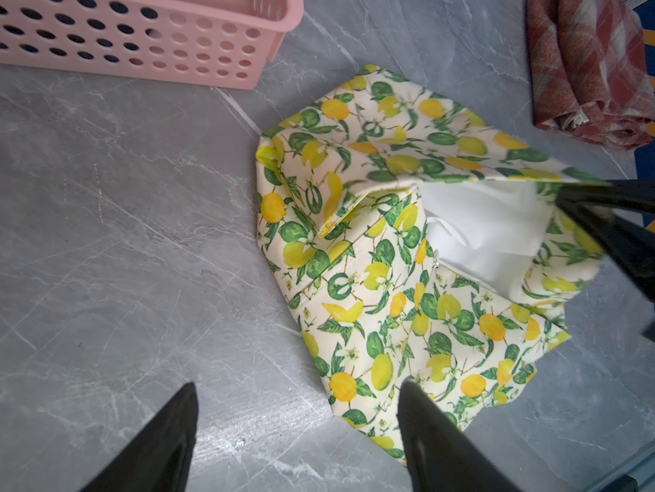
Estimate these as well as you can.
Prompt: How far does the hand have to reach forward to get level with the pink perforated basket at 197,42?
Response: 15.4 centimeters.

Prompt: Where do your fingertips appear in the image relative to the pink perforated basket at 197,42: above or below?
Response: Below.

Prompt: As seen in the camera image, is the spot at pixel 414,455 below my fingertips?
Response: Yes.

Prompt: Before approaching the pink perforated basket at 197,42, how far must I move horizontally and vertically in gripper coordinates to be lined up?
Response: Left: 6.4 centimeters, up: 11.5 centimeters.

